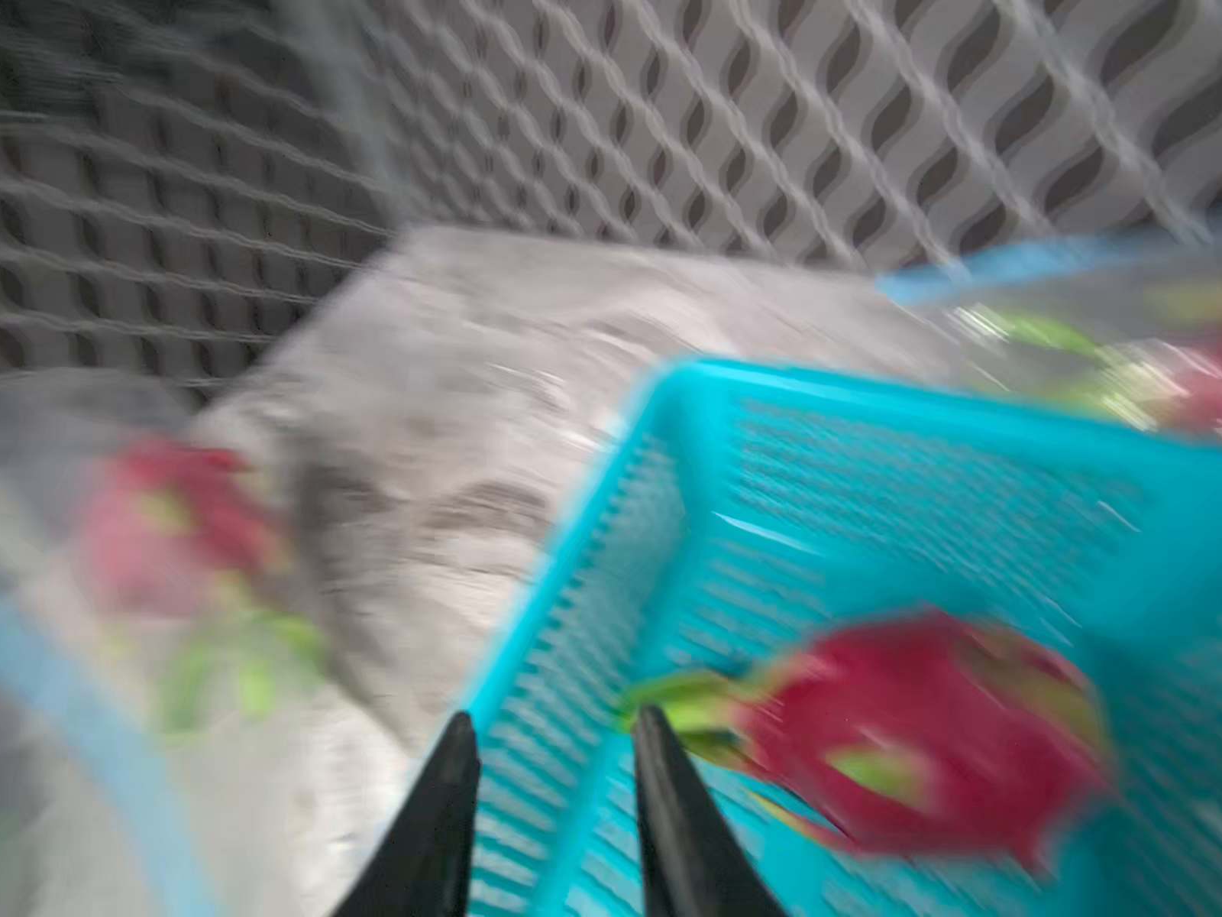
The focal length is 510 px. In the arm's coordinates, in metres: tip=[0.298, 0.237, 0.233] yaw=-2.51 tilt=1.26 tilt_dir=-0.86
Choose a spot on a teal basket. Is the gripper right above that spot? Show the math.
Teal basket: pixel (880, 476)
Spot straight below the gripper: (671, 903)
Offset right in the image ≈ 0.142 m
Offset up in the image ≈ 0.160 m
Image right, in the arm's axes = (cos(yaw), sin(yaw)) = (cos(-2.51), sin(-2.51)) = (-0.807, -0.590)
Image up, in the arm's axes = (-sin(yaw), cos(yaw)) = (0.590, -0.807)
Move = offset right × image right + offset up × image up = 0.142 × (-0.807, -0.590) + 0.160 × (0.590, -0.807) = (-0.020, -0.213) m
Goal = tip + move = (0.298, 0.237) + (-0.020, -0.213) = (0.278, 0.024) m
Distance to move = √((-0.020)² + (-0.213)²) = 0.214 m
Lined up (within 0.02 m)? 0.214 ≥ 0.02, so no
